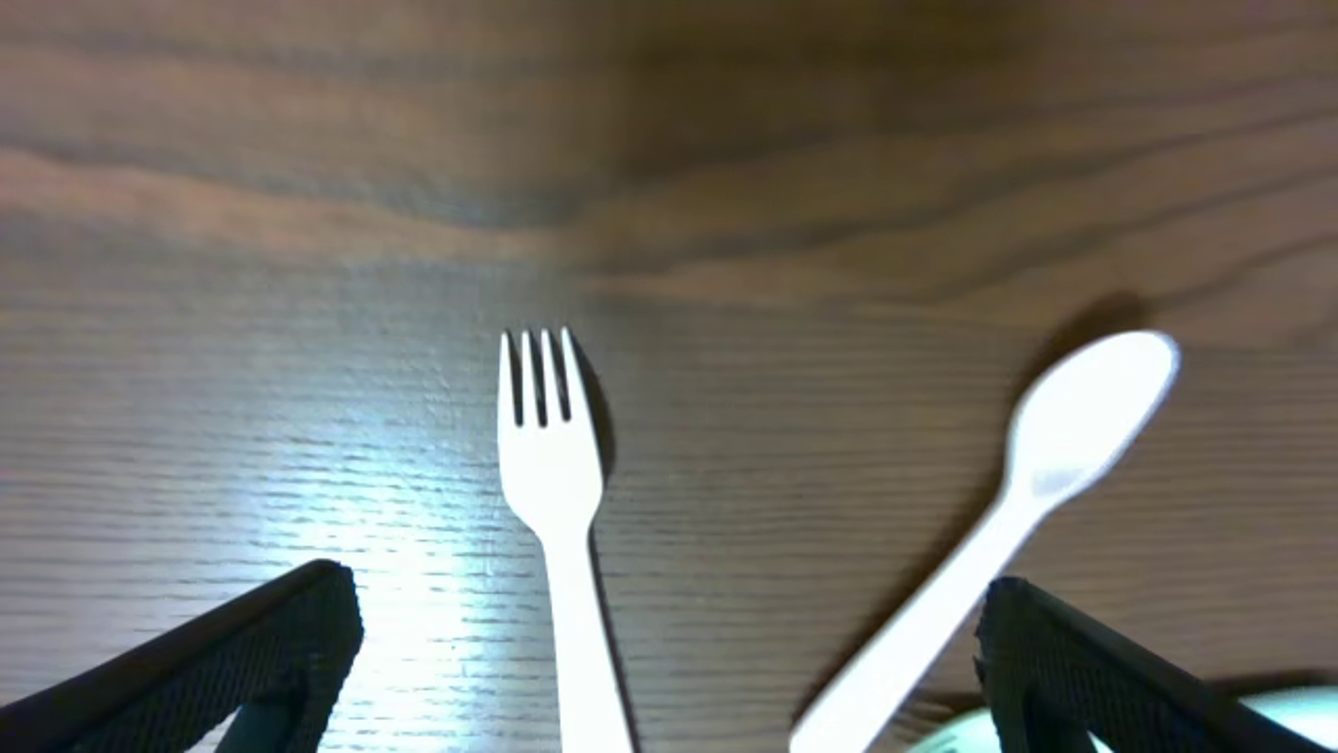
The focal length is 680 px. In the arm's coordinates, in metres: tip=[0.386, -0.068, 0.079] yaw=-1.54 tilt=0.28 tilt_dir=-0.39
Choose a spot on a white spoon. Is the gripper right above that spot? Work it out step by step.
White spoon: pixel (1090, 404)
Going straight down, the gripper lands at: (623, 443)
Offset right in the image ≈ 0.128 m
Offset up in the image ≈ 0.011 m
Image right, in the arm's axes = (cos(yaw), sin(yaw)) = (cos(-1.54), sin(-1.54)) = (0.031, -1.000)
Image up, in the arm's axes = (-sin(yaw), cos(yaw)) = (1.000, 0.031)
Move = offset right × image right + offset up × image up = 0.128 × (0.031, -1.000) + 0.011 × (1.000, 0.031) = (0.015, -0.128) m
Goal = tip + move = (0.386, -0.068) + (0.015, -0.128) = (0.401, -0.196) m
Length of the move = √(0.015² + (-0.128)²) = 0.129 m
Lined up (within 0.02 m)? 0.129 ≥ 0.02, so no
